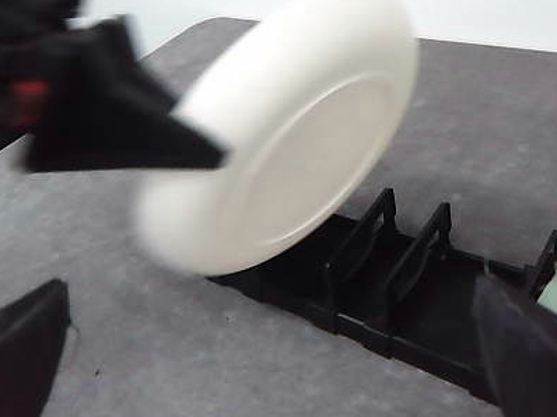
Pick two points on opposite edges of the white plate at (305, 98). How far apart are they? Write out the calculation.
True size ≈ 20.2 cm
Edges: (154, 255), (401, 9)
Size in pixels = sqrt((401 - 154)^2 + (255 - 9)^2) = 349 px
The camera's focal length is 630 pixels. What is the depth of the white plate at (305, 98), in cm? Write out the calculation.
Depth = focal length * true size / size in pixels = 630 * 20.2 / 349 = 36.5 cm
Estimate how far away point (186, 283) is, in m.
0.63
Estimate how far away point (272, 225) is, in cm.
40.0
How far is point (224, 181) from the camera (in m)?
0.33
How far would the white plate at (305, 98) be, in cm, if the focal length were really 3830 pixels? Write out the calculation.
Depth = focal length * true size / size in pixels = 3830 * 20.2 / 349 = 221.7 cm
